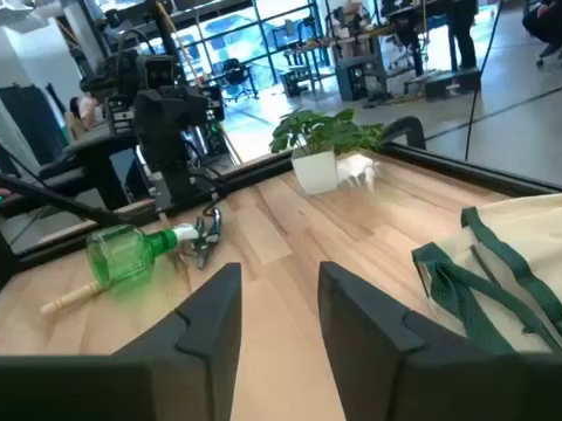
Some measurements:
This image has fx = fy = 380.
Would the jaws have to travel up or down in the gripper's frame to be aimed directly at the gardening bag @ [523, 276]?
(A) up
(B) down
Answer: (B) down
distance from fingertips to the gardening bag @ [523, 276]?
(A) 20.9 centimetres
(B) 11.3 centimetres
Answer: (A) 20.9 centimetres
